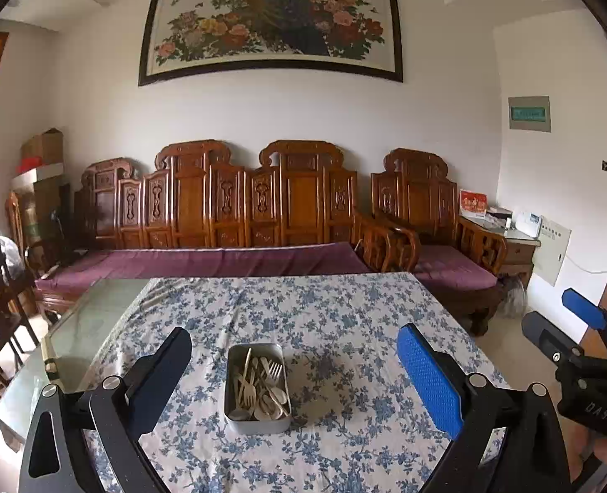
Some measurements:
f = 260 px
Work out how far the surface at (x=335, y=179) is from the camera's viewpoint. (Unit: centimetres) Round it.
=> Roughly 154 centimetres from the viewpoint.
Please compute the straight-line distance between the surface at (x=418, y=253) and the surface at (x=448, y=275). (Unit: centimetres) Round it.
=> About 27 centimetres, straight-line.
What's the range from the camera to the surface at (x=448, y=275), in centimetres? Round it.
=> Somewhere near 116 centimetres.
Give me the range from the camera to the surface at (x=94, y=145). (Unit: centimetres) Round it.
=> Looks like 131 centimetres.
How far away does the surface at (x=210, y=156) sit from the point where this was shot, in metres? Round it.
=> The surface at (x=210, y=156) sits about 1.44 metres away.
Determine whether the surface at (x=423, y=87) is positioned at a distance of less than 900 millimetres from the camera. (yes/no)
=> No
